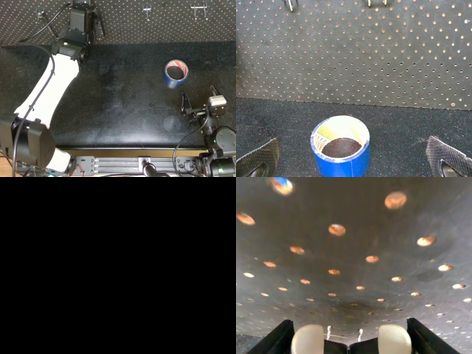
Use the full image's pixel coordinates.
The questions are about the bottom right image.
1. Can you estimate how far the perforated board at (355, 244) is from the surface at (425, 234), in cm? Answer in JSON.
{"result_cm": 1.7}
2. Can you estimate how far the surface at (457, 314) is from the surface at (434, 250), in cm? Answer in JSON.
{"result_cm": 6.7}
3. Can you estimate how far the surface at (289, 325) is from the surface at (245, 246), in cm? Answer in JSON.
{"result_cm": 3.7}
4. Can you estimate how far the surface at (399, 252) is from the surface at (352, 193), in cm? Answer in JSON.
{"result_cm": 2.4}
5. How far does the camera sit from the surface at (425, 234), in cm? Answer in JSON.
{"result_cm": 4.5}
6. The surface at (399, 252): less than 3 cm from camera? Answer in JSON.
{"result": false}
